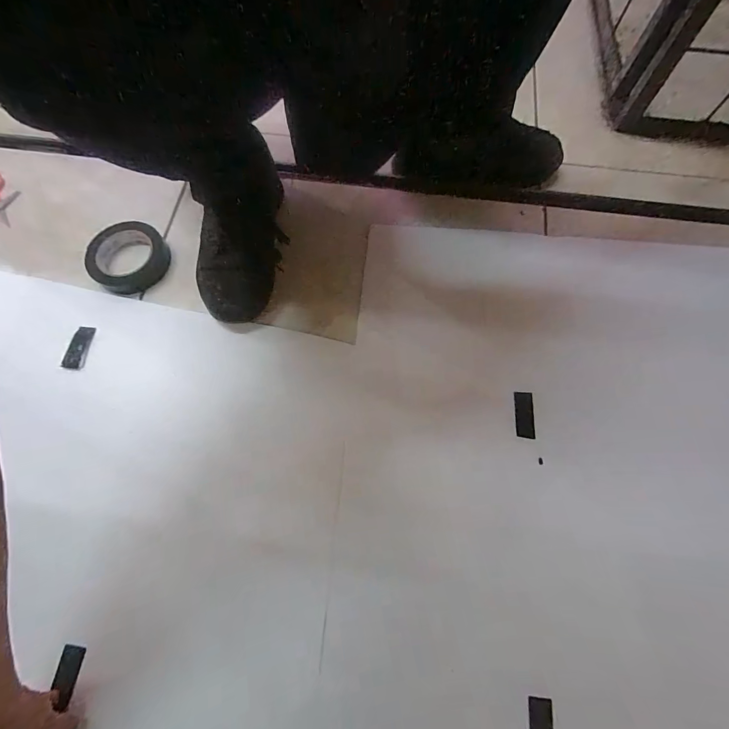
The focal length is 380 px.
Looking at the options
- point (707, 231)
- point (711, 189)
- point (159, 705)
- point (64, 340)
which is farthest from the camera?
point (711, 189)

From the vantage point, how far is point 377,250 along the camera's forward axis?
59.5 cm

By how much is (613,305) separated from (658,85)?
381 mm

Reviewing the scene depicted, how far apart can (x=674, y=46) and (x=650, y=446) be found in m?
0.646

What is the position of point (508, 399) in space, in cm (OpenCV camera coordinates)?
(19.3, 4.6, 50.5)

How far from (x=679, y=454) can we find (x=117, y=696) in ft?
2.533

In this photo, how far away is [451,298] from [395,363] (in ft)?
0.434

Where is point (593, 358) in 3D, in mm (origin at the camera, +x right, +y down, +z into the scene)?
(417, -10, 688)

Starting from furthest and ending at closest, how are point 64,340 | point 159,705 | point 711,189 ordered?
point 711,189, point 64,340, point 159,705

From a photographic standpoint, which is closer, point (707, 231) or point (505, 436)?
point (505, 436)

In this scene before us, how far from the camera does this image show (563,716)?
384 mm

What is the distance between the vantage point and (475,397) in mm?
515

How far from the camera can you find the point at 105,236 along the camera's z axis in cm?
56.5

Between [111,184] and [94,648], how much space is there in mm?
672

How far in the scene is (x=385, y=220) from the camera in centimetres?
61.5

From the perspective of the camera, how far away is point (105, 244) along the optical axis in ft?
1.894

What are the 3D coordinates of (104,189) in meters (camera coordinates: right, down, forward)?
(-0.440, -0.297, 0.641)

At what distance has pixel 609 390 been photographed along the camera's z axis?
0.662 meters

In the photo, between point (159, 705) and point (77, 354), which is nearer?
point (159, 705)

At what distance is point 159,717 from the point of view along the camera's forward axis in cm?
41.3

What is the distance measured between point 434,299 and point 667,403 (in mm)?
400

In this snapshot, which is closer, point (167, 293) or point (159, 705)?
point (159, 705)

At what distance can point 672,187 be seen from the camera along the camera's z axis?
709mm
